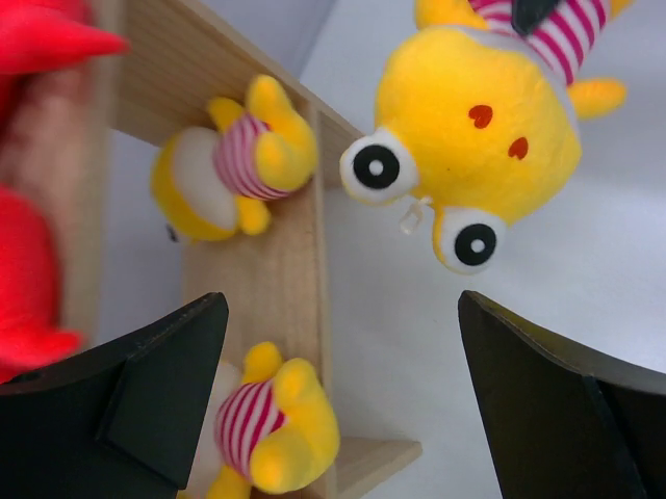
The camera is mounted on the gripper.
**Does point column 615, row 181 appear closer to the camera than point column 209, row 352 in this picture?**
no

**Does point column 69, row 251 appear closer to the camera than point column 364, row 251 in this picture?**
yes

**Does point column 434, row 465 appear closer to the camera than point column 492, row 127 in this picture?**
no

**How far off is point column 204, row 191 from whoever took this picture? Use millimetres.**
approximately 379 millimeters

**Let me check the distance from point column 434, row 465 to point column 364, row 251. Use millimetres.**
approximately 294 millimeters

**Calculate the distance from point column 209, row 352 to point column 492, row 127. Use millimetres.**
approximately 156 millimeters

